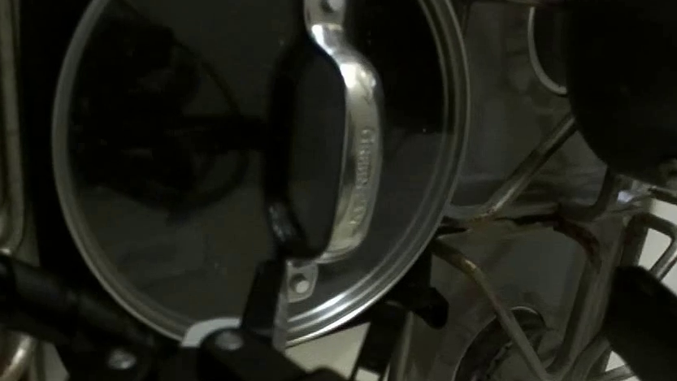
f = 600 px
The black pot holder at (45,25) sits 0.17 meters from the camera.
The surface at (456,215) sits 0.30 meters from the camera.
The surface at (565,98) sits 0.32 meters from the camera.
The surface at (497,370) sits 0.36 meters from the camera.
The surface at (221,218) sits 0.22 meters from the camera.
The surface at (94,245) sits 0.20 meters from the camera.
